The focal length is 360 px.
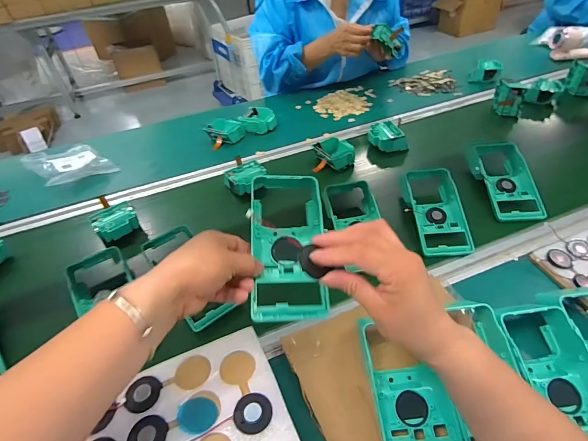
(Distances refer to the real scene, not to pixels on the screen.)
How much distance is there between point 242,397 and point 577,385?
1.239 ft

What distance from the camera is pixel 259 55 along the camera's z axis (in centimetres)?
110.1

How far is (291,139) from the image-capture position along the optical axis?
0.938 metres

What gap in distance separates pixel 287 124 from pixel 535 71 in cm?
119.8

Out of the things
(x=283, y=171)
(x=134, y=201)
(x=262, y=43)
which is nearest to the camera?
(x=134, y=201)

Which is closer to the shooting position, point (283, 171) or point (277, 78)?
point (283, 171)

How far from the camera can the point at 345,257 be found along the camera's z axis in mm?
291

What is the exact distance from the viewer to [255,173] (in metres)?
0.736

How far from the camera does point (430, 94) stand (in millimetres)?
1030

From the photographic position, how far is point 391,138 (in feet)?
2.620

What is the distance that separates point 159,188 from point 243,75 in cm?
219.2

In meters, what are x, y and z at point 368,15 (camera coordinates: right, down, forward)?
(0.216, -0.596, 1.035)

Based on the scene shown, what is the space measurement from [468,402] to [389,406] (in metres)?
0.118

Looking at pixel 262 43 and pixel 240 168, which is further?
pixel 262 43

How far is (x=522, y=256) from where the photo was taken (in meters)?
0.551

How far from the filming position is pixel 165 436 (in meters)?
0.310

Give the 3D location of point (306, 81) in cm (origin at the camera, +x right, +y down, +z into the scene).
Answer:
(4.0, -43.0, 110.6)

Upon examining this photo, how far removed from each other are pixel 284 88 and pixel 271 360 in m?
0.905

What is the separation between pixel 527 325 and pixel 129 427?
0.488 m

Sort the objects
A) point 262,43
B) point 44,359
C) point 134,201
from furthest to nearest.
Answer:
point 262,43, point 134,201, point 44,359

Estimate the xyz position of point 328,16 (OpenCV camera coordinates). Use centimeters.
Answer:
(9.8, -57.3, 100.2)

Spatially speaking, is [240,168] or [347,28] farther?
[347,28]

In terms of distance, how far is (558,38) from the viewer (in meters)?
1.104
